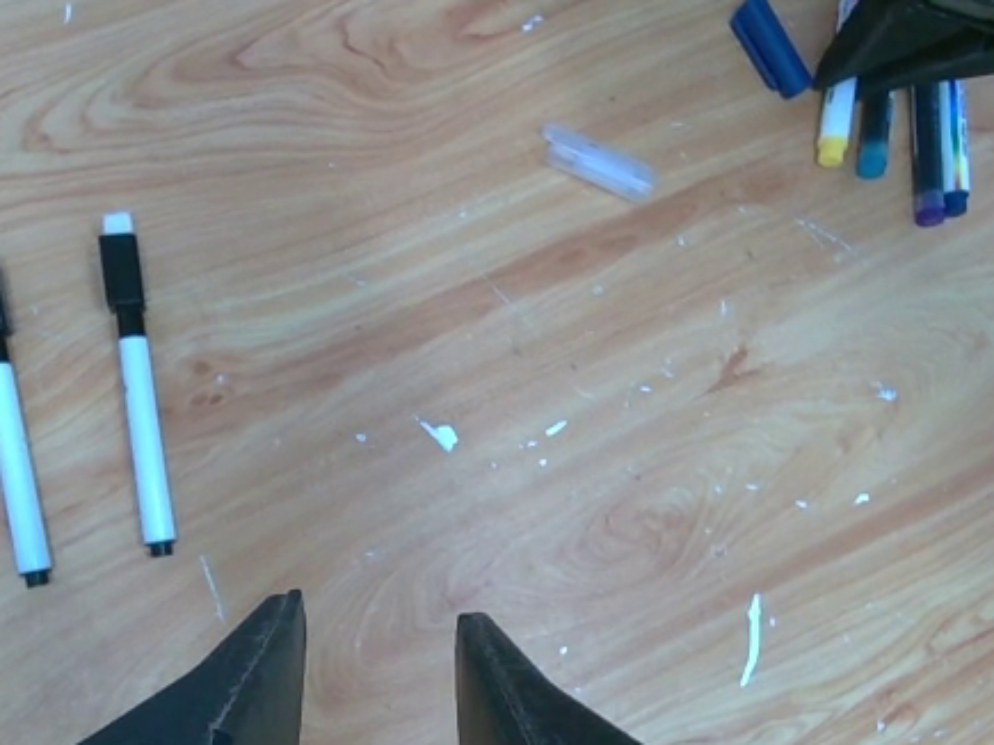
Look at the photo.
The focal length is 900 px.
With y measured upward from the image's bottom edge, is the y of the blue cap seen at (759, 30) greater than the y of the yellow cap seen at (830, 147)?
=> Yes.
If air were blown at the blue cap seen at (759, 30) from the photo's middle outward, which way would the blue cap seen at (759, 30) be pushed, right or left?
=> Right.
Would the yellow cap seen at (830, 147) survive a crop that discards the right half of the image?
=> No.
